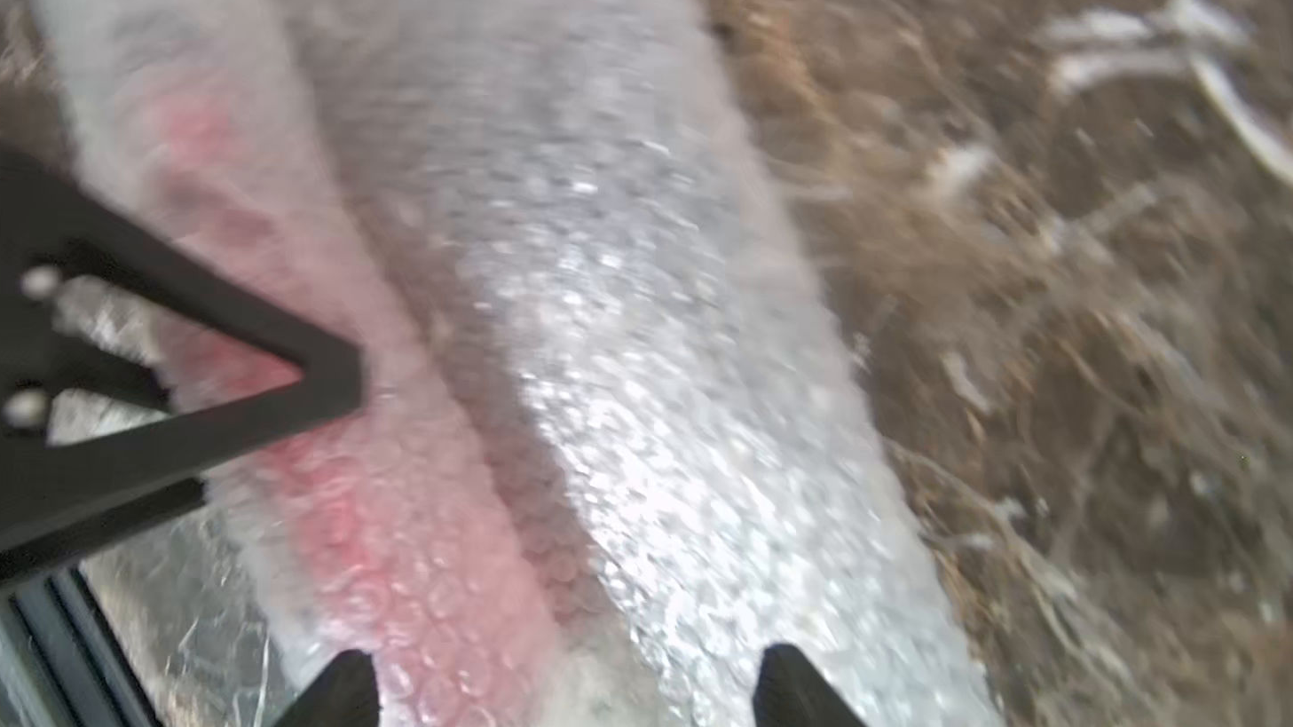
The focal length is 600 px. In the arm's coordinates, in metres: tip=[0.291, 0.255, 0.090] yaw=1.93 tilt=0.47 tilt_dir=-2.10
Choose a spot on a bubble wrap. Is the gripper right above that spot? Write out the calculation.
Bubble wrap: at (593, 274)
Where the gripper would land: (655, 500)
Offset right in the image ≈ -0.019 m
Offset up in the image ≈ 0.060 m
Image right, in the arm's axes = (cos(yaw), sin(yaw)) = (cos(1.93), sin(1.93)) = (-0.352, 0.936)
Image up, in the arm's axes = (-sin(yaw), cos(yaw)) = (-0.936, -0.352)
Move = offset right × image right + offset up × image up = -0.019 × (-0.352, 0.936) + 0.060 × (-0.936, -0.352) = (-0.049, -0.039) m
Target = tip + move = (0.291, 0.255) + (-0.049, -0.039) = (0.242, 0.216) m
Length of the move = √((-0.049)² + (-0.039)²) = 0.063 m
Lined up (within 0.02 m)? 0.063 ≥ 0.02, so no
